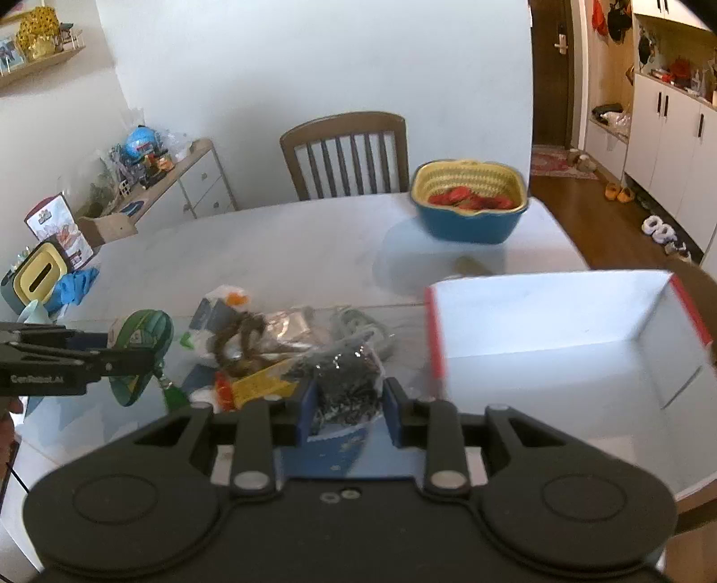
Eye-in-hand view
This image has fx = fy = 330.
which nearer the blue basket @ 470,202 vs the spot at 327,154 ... the blue basket @ 470,202
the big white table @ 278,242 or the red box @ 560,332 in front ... the red box
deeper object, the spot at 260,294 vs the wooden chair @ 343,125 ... the wooden chair @ 343,125
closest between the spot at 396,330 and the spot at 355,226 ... the spot at 396,330
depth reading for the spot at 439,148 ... 46 in
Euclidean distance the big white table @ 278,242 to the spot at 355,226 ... 5 in
